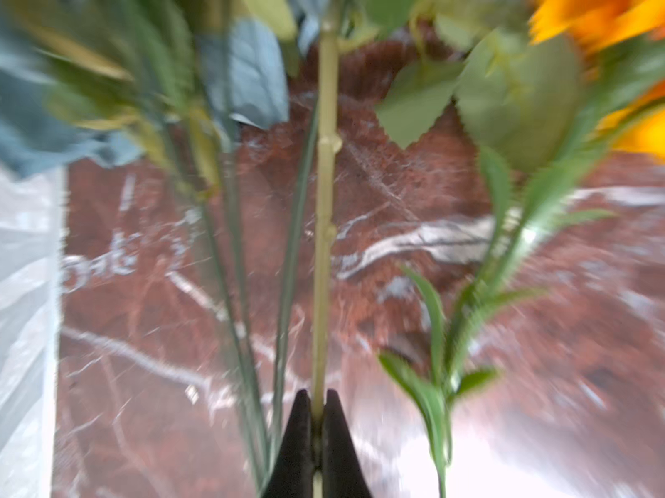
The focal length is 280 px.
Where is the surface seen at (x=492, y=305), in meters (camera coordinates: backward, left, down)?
(-0.103, -0.057, 0.019)

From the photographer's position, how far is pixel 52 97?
0.317ft

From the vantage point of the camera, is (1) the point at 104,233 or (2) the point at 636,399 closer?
(2) the point at 636,399

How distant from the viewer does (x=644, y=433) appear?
0.112 meters

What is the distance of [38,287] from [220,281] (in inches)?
7.91

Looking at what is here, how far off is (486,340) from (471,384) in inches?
0.84

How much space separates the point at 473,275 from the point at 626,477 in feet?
0.301

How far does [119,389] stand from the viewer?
0.159 meters

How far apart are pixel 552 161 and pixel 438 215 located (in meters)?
0.040

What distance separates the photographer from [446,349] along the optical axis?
11.2cm

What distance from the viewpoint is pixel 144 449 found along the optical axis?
15.8 cm

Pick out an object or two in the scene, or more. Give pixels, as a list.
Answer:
- stem [325,216]

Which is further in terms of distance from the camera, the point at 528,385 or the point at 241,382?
the point at 241,382

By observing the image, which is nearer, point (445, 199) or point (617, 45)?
point (617, 45)

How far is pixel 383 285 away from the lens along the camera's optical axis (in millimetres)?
126

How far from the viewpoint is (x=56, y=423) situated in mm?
170

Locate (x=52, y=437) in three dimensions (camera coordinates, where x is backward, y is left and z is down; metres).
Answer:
(-0.172, 0.182, 0.114)

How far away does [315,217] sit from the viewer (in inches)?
4.97
